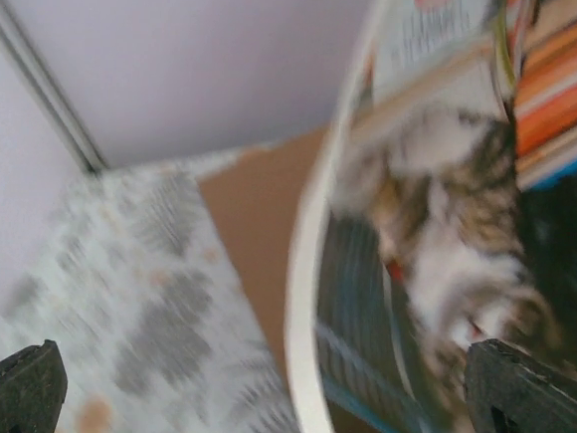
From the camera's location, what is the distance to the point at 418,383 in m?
0.250

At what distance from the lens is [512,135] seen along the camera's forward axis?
0.254 meters

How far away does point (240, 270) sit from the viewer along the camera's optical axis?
1.377 ft

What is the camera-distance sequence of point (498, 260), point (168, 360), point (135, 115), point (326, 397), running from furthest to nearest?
point (135, 115) > point (168, 360) > point (498, 260) > point (326, 397)

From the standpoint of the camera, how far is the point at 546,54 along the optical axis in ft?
0.815

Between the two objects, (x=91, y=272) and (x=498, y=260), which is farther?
(x=91, y=272)

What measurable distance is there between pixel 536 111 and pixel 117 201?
45.8cm

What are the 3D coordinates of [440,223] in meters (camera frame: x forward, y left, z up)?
(0.240, -0.081, -0.004)

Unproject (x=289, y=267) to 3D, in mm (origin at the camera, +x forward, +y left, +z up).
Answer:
(412, 0, -48)

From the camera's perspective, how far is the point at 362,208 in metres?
0.203

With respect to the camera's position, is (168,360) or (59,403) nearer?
(59,403)

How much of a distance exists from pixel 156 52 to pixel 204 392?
1.330 ft

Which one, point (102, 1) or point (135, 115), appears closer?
point (102, 1)

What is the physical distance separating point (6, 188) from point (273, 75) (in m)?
0.351

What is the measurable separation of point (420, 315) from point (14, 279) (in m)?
0.449

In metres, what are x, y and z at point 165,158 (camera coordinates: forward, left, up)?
(0.638, 0.186, 0.087)

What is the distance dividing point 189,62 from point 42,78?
0.636 ft

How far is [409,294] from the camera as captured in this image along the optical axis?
9.38 inches

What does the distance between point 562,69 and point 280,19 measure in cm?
33.2

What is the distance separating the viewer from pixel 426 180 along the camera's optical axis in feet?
0.748

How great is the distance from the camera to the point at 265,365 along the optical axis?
34.8cm

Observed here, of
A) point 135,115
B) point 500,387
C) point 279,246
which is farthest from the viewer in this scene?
point 135,115

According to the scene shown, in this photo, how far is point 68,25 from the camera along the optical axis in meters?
0.498
